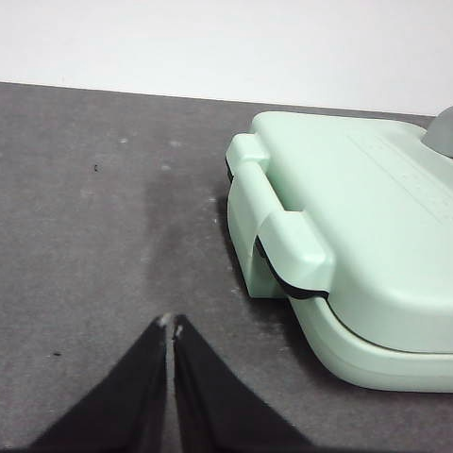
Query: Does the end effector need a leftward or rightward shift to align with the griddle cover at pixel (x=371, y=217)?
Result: Right
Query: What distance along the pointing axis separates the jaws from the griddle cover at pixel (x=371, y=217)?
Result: 123mm
